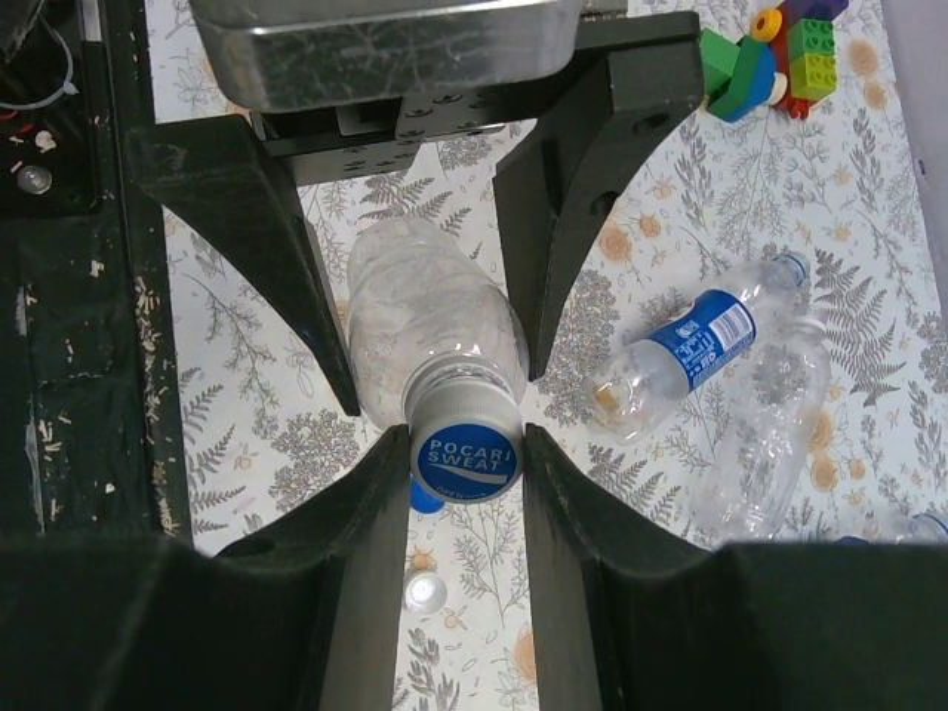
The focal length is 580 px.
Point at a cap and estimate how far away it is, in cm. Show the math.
Pixel: (465, 425)
Opposite edges: (465, 378), (465, 502)
Size in pixels = 502 - 378 = 124 px
Actual size ≈ 3.2 cm
Distance from the camera = focal length · actual size / size in pixels = 580 · 3.2 / 124 = 15.0 cm
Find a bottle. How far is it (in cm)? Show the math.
Pixel: (436, 334)
Opposite edges: (352, 362), (527, 358)
Size in pixels = √((527 - 352)² + (362 - 358)²) = 175 px
Actual size ≈ 5.7 cm
Distance from the camera = focal length · actual size / size in pixels = 580 · 5.7 / 175 = 18.9 cm
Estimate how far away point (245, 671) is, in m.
0.04
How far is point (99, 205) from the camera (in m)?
0.40
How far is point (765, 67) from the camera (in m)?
0.51
